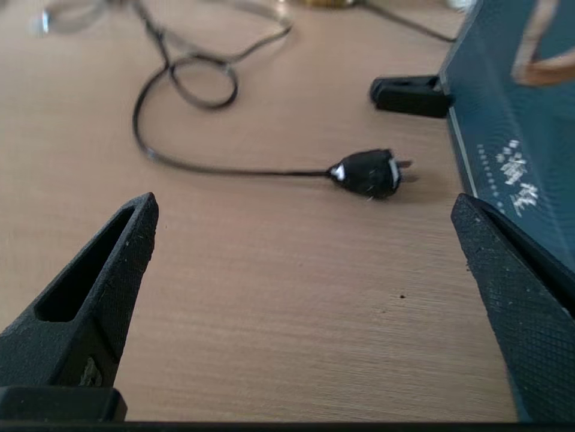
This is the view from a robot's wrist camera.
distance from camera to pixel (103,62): 319 millimetres
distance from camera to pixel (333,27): 395 millimetres
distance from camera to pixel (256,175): 264 millimetres
